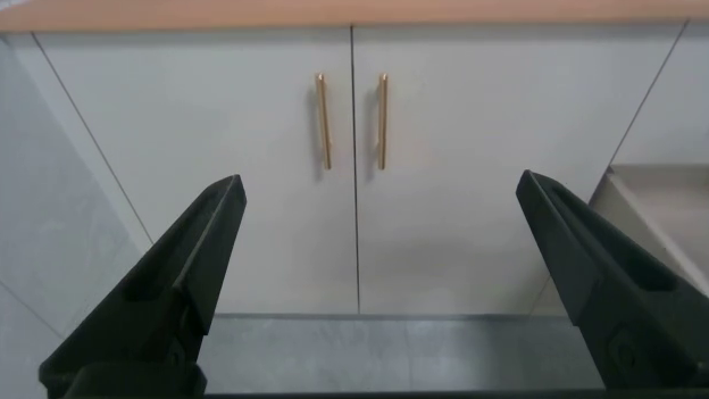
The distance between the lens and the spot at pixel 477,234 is 68.2 cm.
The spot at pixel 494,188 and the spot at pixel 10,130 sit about 68.2 cm from each other.
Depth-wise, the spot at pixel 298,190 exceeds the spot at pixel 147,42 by 16.6 cm.
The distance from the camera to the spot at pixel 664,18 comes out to 41.8 cm.
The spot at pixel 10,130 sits 45.2 cm from the camera.
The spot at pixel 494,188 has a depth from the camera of 60.4 cm.
